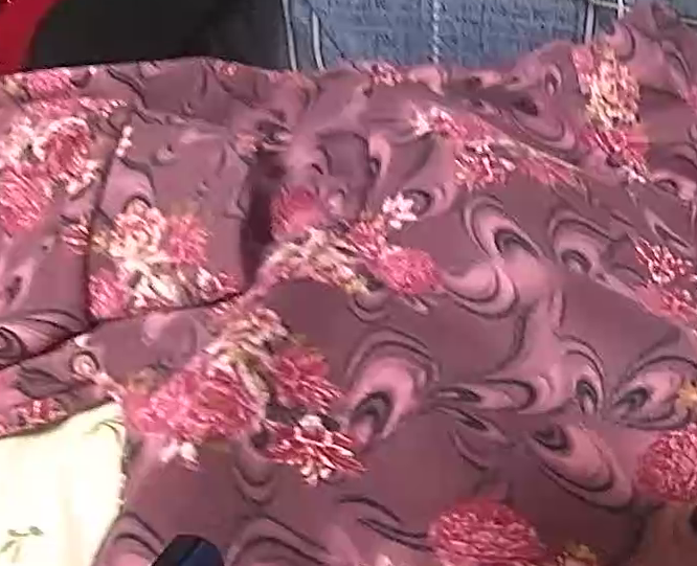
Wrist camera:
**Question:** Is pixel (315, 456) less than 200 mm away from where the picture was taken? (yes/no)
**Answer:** Yes

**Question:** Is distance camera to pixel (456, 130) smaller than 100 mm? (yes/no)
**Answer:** No

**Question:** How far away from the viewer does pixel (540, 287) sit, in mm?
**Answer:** 177 mm

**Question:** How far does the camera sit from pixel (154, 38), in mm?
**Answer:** 253 mm

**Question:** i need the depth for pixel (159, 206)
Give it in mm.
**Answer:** 212 mm

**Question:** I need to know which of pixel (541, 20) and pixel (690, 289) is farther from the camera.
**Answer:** Pixel (541, 20)

